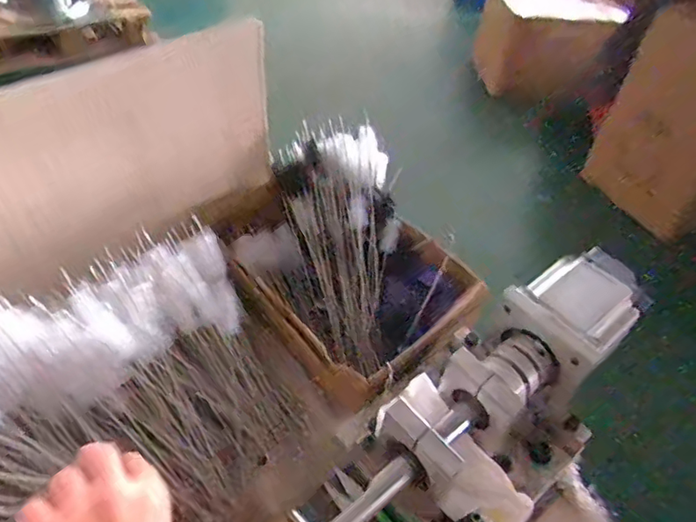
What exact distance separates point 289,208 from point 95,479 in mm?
366

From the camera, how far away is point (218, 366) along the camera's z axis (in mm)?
511

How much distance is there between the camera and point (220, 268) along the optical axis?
552 mm

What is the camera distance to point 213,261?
0.552 meters

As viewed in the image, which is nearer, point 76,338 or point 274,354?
point 76,338

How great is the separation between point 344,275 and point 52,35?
2435 mm

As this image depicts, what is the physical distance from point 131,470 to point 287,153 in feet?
1.340

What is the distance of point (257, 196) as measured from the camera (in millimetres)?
640

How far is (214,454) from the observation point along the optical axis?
490 millimetres

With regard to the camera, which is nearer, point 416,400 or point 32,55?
point 416,400

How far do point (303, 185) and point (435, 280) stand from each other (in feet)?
0.608

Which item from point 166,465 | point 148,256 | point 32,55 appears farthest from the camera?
point 32,55

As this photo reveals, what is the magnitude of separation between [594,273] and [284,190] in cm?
34.1

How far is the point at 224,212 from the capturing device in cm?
64.0

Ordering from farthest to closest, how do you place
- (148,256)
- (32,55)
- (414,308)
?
(32,55) > (414,308) > (148,256)

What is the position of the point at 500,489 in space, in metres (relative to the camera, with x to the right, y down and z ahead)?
(0.117, 0.175, 0.424)

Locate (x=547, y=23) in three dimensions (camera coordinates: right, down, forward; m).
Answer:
(0.896, -1.070, 2.494)

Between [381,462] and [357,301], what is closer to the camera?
[381,462]

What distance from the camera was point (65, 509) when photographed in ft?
1.051

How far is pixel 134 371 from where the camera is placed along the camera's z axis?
1.527 ft

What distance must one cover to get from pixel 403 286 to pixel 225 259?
7.52 inches

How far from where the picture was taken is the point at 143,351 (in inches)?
18.59

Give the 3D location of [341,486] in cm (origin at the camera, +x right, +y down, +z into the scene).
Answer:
(-0.6, 19.3, 47.4)
